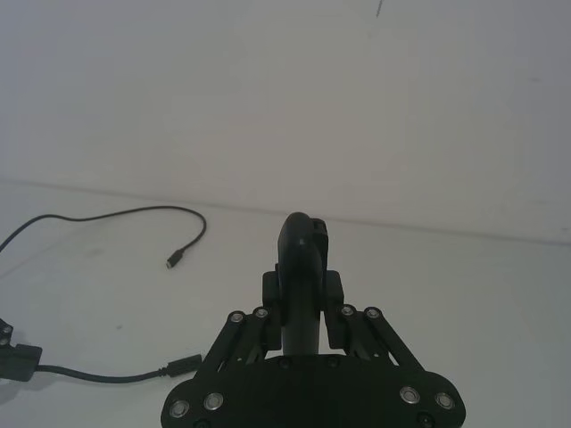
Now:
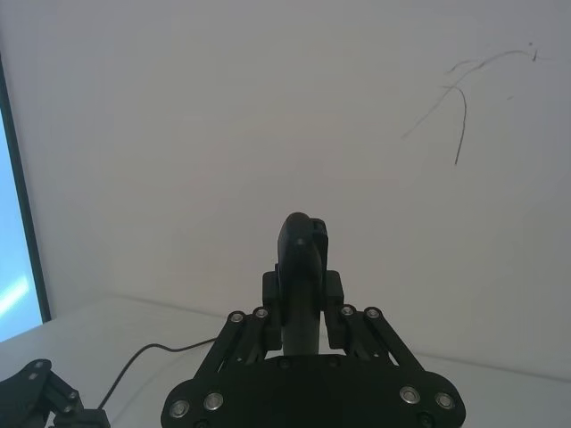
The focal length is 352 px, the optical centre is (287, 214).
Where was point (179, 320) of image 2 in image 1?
[85, 199]
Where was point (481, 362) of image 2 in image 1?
[387, 222]
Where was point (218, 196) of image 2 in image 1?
[117, 51]
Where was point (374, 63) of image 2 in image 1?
out of view
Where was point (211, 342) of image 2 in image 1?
[122, 215]
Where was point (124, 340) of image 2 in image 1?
[18, 217]
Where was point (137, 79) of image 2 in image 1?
out of view
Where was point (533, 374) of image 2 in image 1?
[429, 229]
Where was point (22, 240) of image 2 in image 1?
out of view
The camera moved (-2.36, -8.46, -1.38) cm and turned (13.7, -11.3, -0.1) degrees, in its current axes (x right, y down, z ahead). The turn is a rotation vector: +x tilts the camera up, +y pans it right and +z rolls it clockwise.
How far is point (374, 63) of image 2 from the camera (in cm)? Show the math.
In image 1: out of view, so can't triangulate
Depth by eye ≈ 51.1 cm
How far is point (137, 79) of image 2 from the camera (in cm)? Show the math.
In image 1: out of view, so can't triangulate
Depth by eye ≈ 66.9 cm
